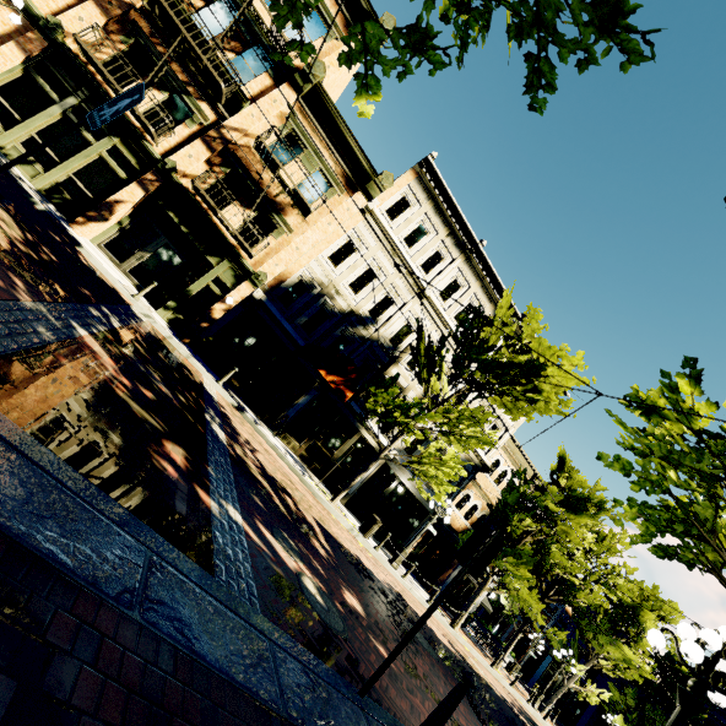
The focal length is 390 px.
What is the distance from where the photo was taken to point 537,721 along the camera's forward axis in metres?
19.4

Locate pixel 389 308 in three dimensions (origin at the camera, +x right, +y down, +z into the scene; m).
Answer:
(1.35, -2.78, 19.67)

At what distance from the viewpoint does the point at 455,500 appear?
74.8 feet

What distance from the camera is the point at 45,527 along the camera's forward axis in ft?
6.98

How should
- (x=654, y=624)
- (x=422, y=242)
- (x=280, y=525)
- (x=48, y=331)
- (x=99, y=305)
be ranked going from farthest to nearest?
(x=654, y=624) → (x=422, y=242) → (x=99, y=305) → (x=280, y=525) → (x=48, y=331)

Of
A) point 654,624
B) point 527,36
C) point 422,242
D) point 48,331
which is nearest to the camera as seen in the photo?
point 527,36

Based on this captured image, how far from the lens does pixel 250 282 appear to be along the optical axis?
53.1 ft

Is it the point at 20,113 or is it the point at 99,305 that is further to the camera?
the point at 20,113

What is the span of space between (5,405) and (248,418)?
1191 cm

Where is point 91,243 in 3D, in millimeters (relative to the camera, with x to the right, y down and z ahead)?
(-10062, -4463, 14774)

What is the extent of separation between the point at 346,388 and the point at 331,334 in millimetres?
4300

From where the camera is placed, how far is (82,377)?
459cm

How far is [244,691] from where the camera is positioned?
2.45 metres

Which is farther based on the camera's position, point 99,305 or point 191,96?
point 191,96

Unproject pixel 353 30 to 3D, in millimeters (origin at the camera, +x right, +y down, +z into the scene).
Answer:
(-55, -2109, 2437)

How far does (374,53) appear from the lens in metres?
2.59

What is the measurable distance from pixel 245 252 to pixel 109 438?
1335cm

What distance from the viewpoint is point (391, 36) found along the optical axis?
2471mm

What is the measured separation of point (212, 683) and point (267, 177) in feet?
56.4

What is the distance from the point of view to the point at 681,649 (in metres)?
5.09

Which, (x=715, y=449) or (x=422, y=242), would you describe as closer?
(x=715, y=449)

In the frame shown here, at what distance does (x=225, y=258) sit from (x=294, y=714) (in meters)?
15.6

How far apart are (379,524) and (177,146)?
655 inches
